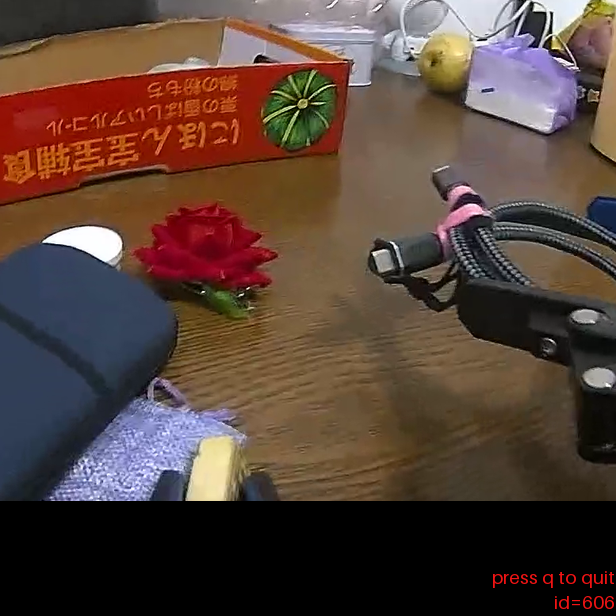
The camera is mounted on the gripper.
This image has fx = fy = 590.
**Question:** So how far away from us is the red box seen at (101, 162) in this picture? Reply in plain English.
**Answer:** Along the camera's viewing axis, the red box seen at (101, 162) is 34.6 centimeters out.

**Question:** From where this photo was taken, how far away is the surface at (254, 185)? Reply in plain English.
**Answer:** The surface at (254, 185) has a depth from the camera of 36.9 centimeters.

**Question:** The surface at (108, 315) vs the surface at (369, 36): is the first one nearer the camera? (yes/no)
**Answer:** yes

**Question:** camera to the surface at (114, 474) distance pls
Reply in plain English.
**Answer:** The distance between the lens and the surface at (114, 474) is 15.5 centimeters.

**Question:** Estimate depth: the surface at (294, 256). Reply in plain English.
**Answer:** The camera is separated from the surface at (294, 256) by 29.7 centimeters.

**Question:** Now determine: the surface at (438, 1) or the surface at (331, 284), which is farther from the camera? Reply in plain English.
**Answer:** Of the two, the surface at (438, 1) and the surface at (331, 284), the farther is the surface at (438, 1).

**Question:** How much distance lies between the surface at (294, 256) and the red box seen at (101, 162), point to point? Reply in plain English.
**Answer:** The red box seen at (101, 162) lies at a distance from the surface at (294, 256) of about 14.1 centimeters.

